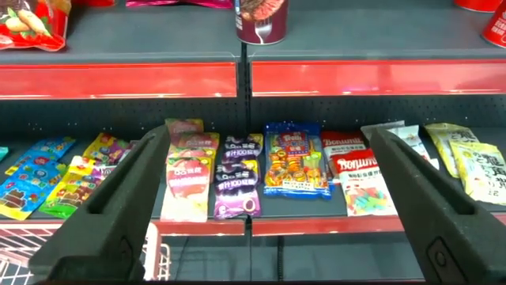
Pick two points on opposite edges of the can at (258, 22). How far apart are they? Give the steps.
Real span ≈ 6.2 cm
Opposite edges: (236, 22), (286, 22)
Apparent span = 286 - 236 = 50 px
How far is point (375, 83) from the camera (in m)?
0.298
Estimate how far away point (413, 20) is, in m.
0.346
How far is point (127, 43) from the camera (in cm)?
31.9
